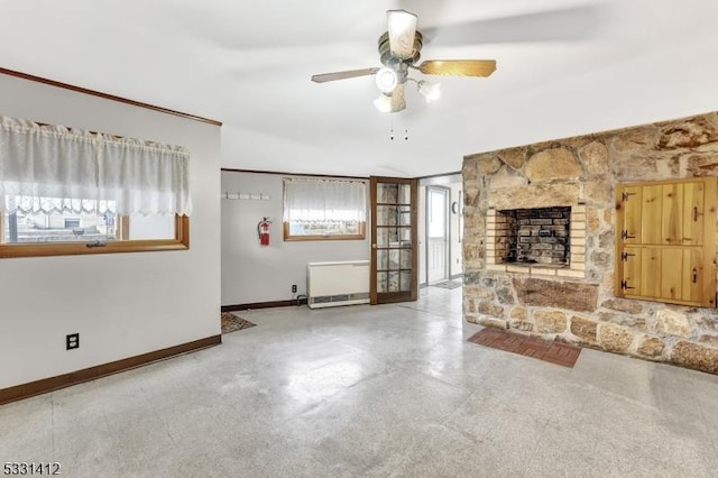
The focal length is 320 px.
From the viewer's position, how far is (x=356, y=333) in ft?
12.6

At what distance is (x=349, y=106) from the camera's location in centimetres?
266

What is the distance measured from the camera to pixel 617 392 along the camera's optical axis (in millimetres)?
2469

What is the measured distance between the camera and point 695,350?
9.19 feet

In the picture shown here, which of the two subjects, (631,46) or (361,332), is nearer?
(631,46)

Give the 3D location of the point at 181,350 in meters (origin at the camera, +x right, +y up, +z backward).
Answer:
(-1.73, -1.08, -3.12)

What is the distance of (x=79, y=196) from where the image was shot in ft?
8.21

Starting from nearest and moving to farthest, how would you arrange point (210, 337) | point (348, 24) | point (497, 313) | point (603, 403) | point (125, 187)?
point (348, 24), point (603, 403), point (125, 187), point (210, 337), point (497, 313)

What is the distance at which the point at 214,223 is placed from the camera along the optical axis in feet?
11.0

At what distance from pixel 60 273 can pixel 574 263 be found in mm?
4686

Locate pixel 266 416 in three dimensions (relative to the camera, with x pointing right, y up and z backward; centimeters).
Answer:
(-61, -118, -213)

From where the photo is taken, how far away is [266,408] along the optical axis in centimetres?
222

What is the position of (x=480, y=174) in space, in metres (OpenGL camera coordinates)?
(1.56, 0.83, -4.13)

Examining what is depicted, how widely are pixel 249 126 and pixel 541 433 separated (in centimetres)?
345

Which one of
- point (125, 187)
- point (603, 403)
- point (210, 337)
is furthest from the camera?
point (210, 337)

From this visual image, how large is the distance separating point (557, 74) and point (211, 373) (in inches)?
137

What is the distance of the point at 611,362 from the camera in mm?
2994

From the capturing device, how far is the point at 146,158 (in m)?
2.87

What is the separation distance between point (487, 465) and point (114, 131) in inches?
142

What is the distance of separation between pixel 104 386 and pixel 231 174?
325 centimetres

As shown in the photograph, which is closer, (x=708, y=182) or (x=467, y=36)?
(x=467, y=36)

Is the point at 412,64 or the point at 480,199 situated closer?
the point at 412,64

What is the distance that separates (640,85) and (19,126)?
4.35 m
